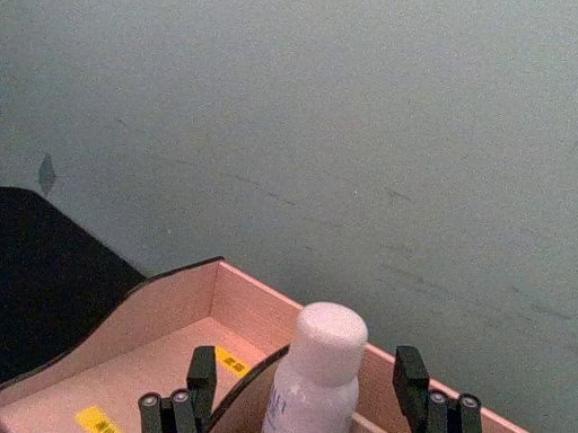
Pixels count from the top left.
### Is point (210, 342) in front of point (176, 77), as seen from the camera? Reply YES or NO.
YES

### Depth estimate for point (125, 333), please. No need to be exact.
31 cm

### Quick one: point (264, 367) or point (59, 72), which is farther out from the camera?
point (59, 72)

### Estimate depth: point (528, 85). No need to be exact.
29 cm

### Work out how far point (125, 333) is from point (478, 263). No need to be exact.
26 cm

### camera to point (478, 263) distance pls
No need to be exact.
32 cm

### Find the real distance, not the image one, between point (210, 342) and point (59, 72). No need to be exact.
53 cm

